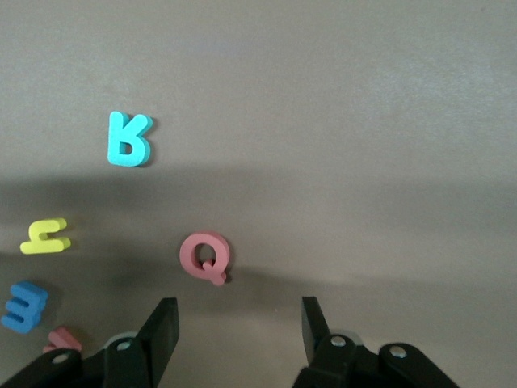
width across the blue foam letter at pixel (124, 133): 0.024 m
